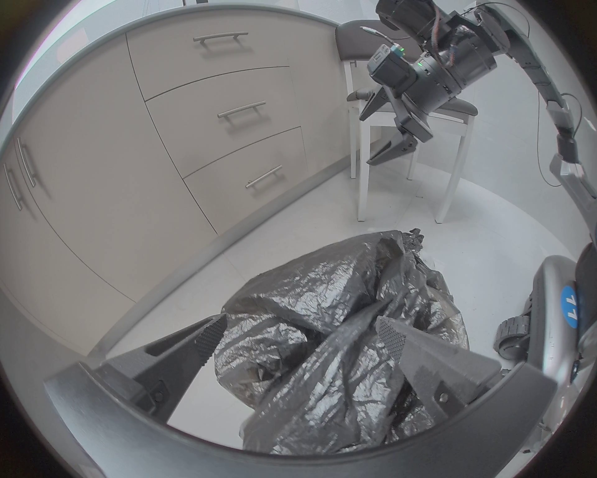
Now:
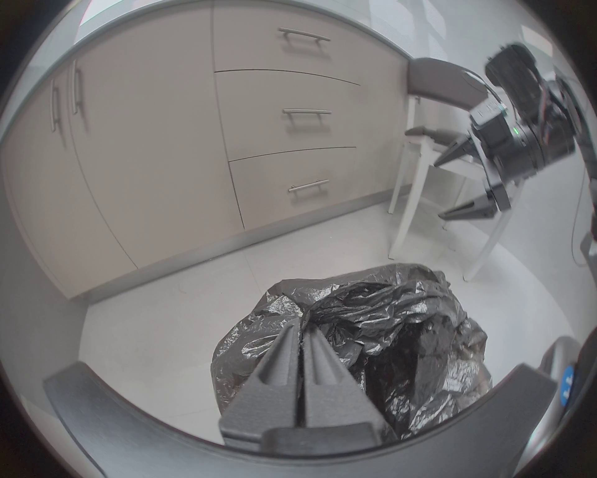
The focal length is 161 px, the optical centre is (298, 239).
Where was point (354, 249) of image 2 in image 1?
[324, 222]
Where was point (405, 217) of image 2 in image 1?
[362, 180]
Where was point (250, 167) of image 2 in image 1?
[204, 177]
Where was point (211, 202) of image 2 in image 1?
[180, 220]
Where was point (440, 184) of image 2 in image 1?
hidden
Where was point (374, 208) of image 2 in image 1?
[337, 177]
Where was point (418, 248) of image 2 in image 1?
[386, 204]
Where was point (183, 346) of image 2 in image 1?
hidden
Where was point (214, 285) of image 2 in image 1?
[208, 293]
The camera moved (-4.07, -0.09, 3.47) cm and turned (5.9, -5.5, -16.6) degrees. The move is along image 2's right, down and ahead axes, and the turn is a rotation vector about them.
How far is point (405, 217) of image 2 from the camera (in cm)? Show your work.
Match in image 1: (362, 180)
Lens distortion: too large to triangulate
Depth: about 44.5 cm
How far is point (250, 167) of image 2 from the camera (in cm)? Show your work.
Match in image 1: (204, 177)
Lens distortion: too large to triangulate
Depth: about 40.4 cm
